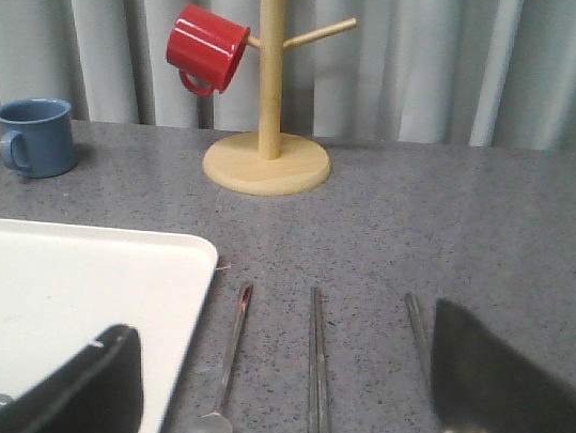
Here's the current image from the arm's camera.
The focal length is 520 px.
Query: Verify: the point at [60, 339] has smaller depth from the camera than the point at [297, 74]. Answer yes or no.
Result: yes
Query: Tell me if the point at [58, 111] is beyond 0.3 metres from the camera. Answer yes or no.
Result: yes
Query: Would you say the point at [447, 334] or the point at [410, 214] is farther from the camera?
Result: the point at [410, 214]
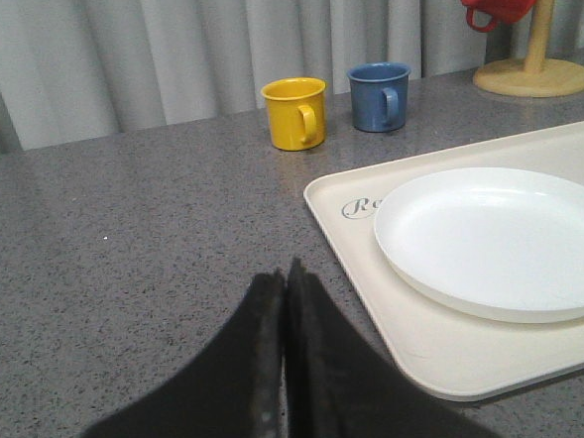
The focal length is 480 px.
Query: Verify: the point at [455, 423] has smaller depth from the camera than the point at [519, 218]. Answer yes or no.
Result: yes
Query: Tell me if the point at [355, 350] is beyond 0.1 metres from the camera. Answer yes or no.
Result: no
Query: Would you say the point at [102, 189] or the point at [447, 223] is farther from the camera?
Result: the point at [102, 189]
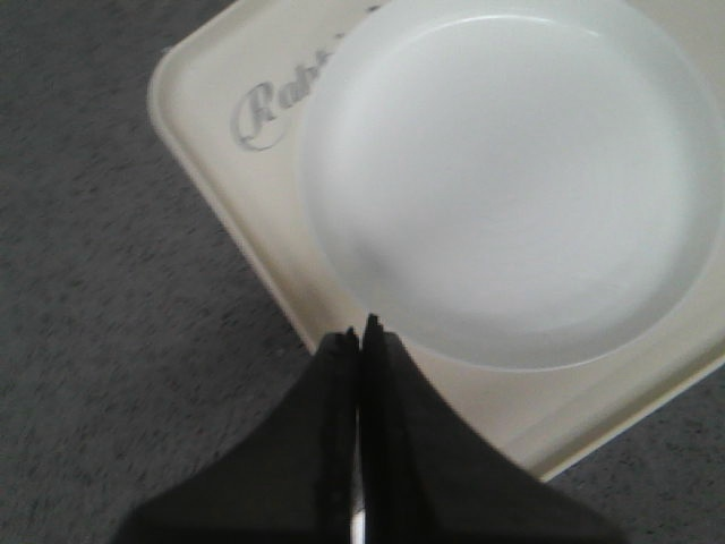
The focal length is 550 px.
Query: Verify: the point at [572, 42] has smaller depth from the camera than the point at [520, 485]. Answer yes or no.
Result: no
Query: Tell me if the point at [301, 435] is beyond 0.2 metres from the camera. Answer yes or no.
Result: no
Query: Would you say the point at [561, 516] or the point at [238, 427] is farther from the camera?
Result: the point at [238, 427]
